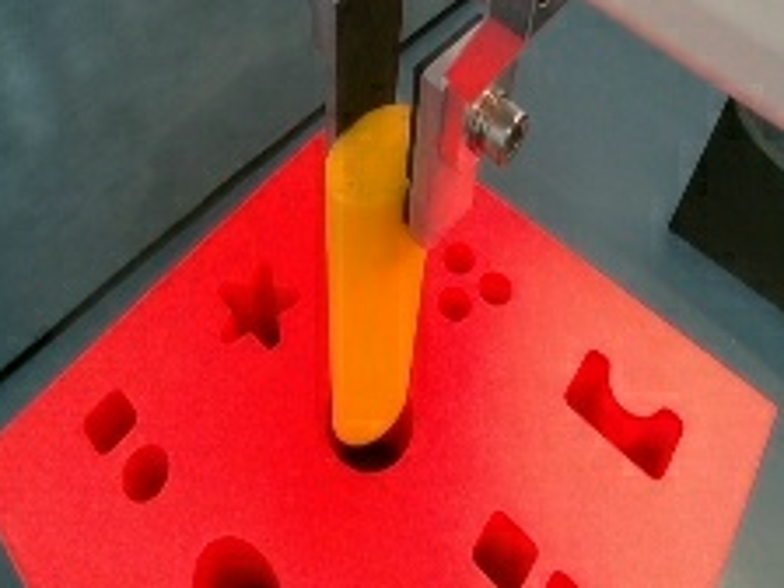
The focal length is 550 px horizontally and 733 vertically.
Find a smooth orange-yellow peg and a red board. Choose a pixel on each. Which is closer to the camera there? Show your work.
Smooth orange-yellow peg: pixel (376, 267), depth ≈ 15.8 cm
Red board: pixel (540, 547), depth ≈ 19.4 cm
Depths: 15.8 < 19.4
Closer to the camera: smooth orange-yellow peg
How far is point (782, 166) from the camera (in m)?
0.27
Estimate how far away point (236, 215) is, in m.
0.27
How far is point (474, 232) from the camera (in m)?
0.26
